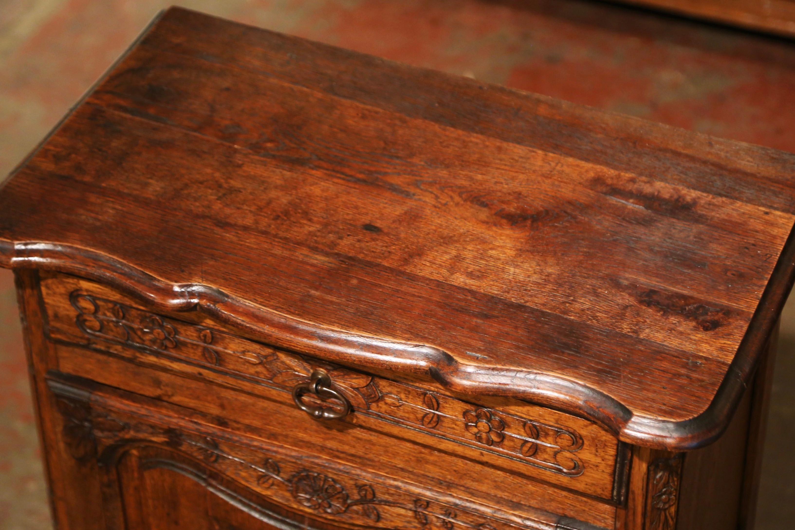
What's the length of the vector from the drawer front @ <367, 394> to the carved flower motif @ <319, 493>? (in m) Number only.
0.17

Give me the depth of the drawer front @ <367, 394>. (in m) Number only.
1.71

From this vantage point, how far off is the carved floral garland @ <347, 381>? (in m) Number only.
1.71

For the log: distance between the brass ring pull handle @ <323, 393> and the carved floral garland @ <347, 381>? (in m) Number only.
0.03

